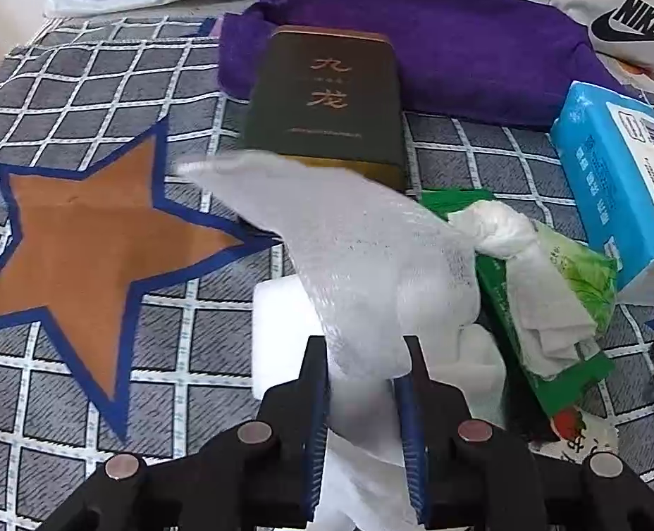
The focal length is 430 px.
Tell me if the surface at (139, 354) is nearer to the camera than 44 cm. (Y/N)
Y
Tell me if the surface at (117, 298) is nearer to the camera than 8.2 cm. (Y/N)
N
Tell me if the brown star located at (99, 244) is nearer to the camera than 9.2 cm. (Y/N)
N
Tell me if the surface at (230, 224) is nearer to the camera than 15 cm. (Y/N)
N
Tell me if the surface at (368, 494) is nearer to the camera than 6 cm. (Y/N)
N
Tell me if the surface at (87, 453) is nearer to the camera than 7 cm. (Y/N)
N
Estimate the true distance between the brown star located at (99, 244) and the surface at (117, 298). Use centimeters.
3.7 cm
Which is nearer to us in this shot, the surface at (151, 313) or the surface at (422, 464)?
the surface at (422, 464)
